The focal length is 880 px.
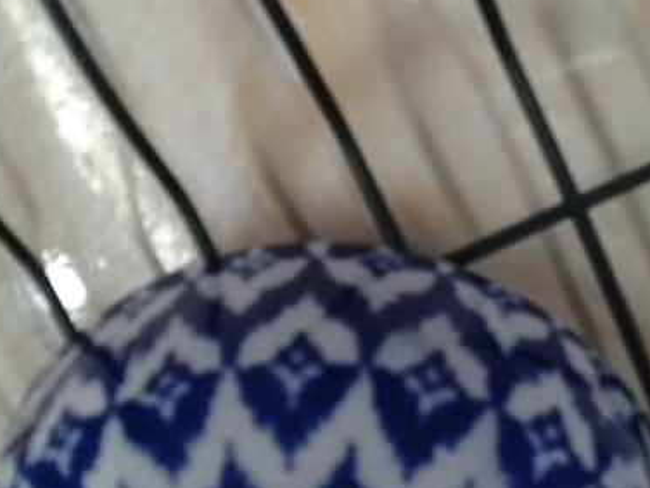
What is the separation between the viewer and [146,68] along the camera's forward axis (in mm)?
150

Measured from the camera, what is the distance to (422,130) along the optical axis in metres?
0.146

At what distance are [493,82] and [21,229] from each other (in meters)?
0.088

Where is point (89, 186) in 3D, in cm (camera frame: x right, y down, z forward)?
(-4.2, -1.1, 15.5)

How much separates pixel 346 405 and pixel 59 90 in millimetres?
90

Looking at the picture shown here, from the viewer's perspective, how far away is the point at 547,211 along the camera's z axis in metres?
0.143

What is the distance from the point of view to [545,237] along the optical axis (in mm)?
146

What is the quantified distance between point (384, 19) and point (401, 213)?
0.032m

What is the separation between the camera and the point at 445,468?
90 mm

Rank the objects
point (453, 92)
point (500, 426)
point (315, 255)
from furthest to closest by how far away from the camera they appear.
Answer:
point (453, 92) > point (315, 255) > point (500, 426)

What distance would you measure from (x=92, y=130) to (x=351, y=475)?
8.9 centimetres

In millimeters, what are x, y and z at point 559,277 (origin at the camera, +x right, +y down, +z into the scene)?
(40, 6, 146)

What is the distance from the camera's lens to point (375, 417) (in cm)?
9.2

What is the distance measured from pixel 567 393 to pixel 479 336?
0.042 ft

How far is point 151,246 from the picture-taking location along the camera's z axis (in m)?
0.155

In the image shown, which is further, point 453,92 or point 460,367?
point 453,92

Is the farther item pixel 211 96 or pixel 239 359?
pixel 211 96

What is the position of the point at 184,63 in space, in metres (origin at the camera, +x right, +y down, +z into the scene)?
(-0.024, -0.031, 0.149)

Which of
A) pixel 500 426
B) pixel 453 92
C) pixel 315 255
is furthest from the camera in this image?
pixel 453 92

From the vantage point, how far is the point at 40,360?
16.2 centimetres

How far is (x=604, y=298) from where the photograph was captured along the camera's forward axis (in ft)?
0.478

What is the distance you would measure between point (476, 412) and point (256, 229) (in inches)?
2.66

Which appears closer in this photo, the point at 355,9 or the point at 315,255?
the point at 315,255
